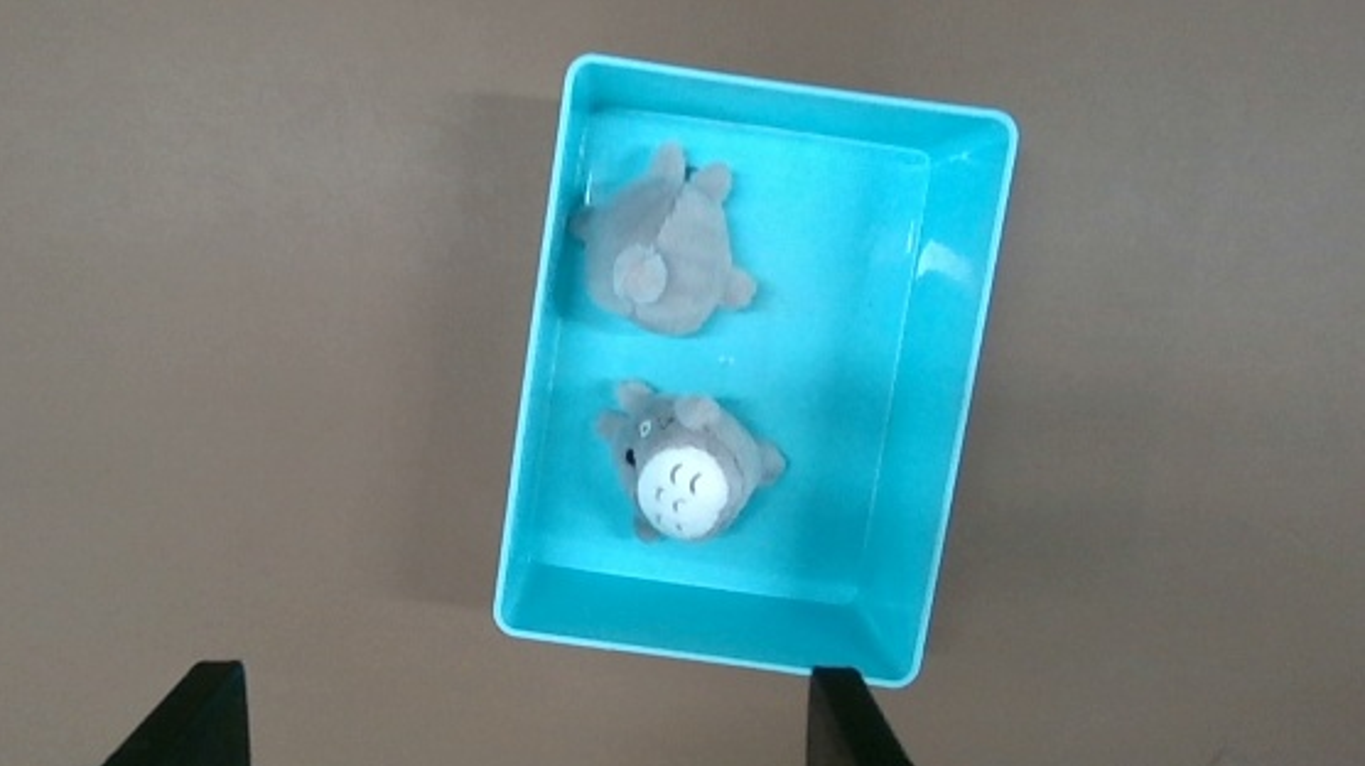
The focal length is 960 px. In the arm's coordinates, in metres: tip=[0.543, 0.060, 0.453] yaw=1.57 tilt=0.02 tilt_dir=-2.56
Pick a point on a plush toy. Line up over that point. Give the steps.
Plush toy: pixel (659, 246)
Going straight down, the gripper lands at: (581, 408)
Gap right in the image ≈ 0.047 m
Gap up in the image ≈ 0.099 m
Image right, in the arm's axes = (cos(yaw), sin(yaw)) = (cos(1.57), sin(1.57)) = (0.001, 1.000)
Image up, in the arm's axes = (-sin(yaw), cos(yaw)) = (-1.000, 0.001)
Move = gap right * image right + gap up * image up = 0.047 * (0.001, 1.000) + 0.099 * (-1.000, 0.001) = (-0.099, 0.047) m
Target = tip + move = (0.543, 0.060) + (-0.099, 0.047) = (0.444, 0.107) m
Length of the move = sqrt((-0.099)^2 + 0.047^2) = 0.110 m
Lined up already (within 0.02 m)? 0.110 >= 0.02, so no
